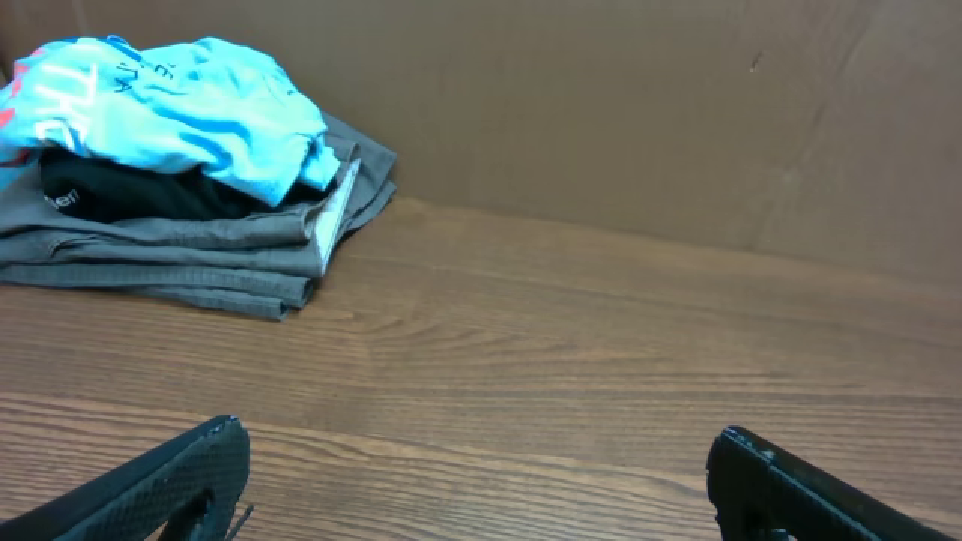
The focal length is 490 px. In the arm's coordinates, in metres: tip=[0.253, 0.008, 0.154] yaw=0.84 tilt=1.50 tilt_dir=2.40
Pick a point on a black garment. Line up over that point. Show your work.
Black garment: pixel (105, 193)
Where the gripper would land: below the picture
Gap right in the picture ≈ -0.259 m
Gap up in the picture ≈ 0.261 m
Picture right, in the arm's axes = (cos(yaw), sin(yaw)) = (cos(0.84), sin(0.84)) = (0.667, 0.745)
Picture up, in the arm's axes = (-sin(yaw), cos(yaw)) = (-0.745, 0.667)
Move = gap right × picture right + gap up × picture up = -0.259 × (0.667, 0.745) + 0.261 × (-0.745, 0.667) = (-0.367, -0.019) m
Target = tip + move = (0.253, 0.008) + (-0.367, -0.019) = (-0.114, -0.011) m
Distance to move = √((-0.367)² + (-0.019)²) = 0.367 m
Lined up to begin with (within 0.02 m)? 0.367 ≥ 0.02, so no
